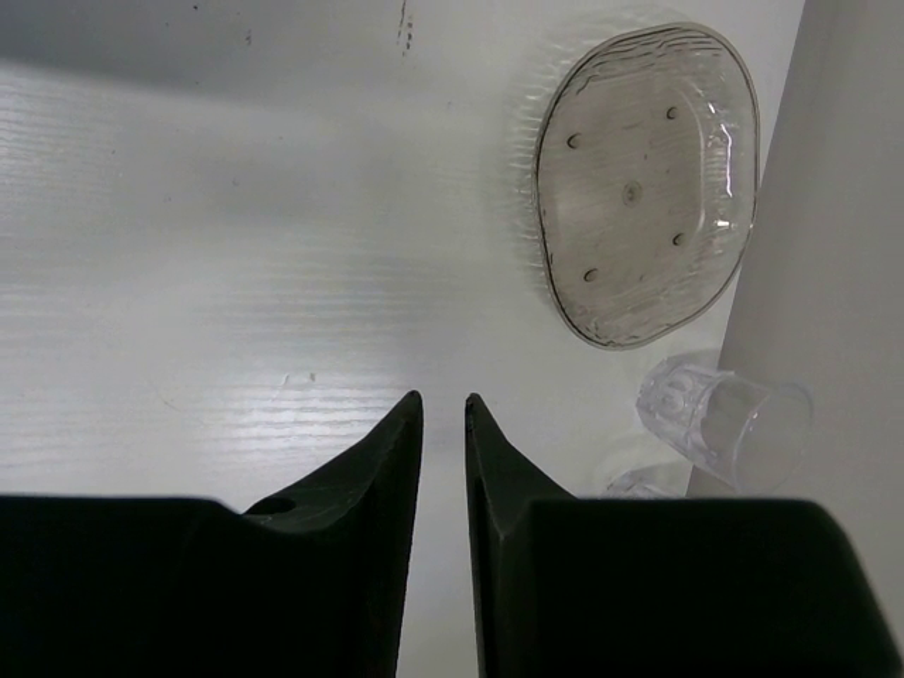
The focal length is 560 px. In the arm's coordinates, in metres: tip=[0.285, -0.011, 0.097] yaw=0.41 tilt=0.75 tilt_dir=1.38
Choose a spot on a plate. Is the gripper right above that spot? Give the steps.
Plate: pixel (644, 185)
Going straight down, the gripper lands at: (349, 328)
Error right in the picture ≈ 0.156 m
Error up in the picture ≈ 0.055 m
Picture right, in the arm's axes = (cos(yaw), sin(yaw)) = (cos(0.41), sin(0.41)) = (0.917, 0.399)
Picture up, in the arm's axes = (-sin(yaw), cos(yaw)) = (-0.399, 0.917)
Move = error right * picture right + error up * picture up = 0.156 * (0.917, 0.399) + 0.055 * (-0.399, 0.917) = (0.121, 0.113) m
Goal = tip + move = (0.285, -0.011) + (0.121, 0.113) = (0.406, 0.102) m
Distance to move = sqrt(0.121^2 + 0.113^2) = 0.166 m
Lined up (within 0.02 m)? 0.166 >= 0.02, so no
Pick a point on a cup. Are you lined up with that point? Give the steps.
Cup: pixel (721, 411)
Going straight down, the gripper lands at: (349, 328)
Error right in the picture ≈ 0.181 m
Error up in the picture ≈ -0.057 m
Picture right, in the arm's axes = (cos(yaw), sin(yaw)) = (cos(0.41), sin(0.41)) = (0.917, 0.399)
Picture up, in the arm's axes = (-sin(yaw), cos(yaw)) = (-0.399, 0.917)
Move = error right * picture right + error up * picture up = 0.181 * (0.917, 0.399) + (-0.057) * (-0.399, 0.917) = (0.189, 0.020) m
Goal = tip + move = (0.285, -0.011) + (0.189, 0.020) = (0.474, 0.009) m
Distance to move = sqrt(0.189^2 + 0.020^2) = 0.190 m
Lined up (within 0.02 m)? 0.190 >= 0.02, so no
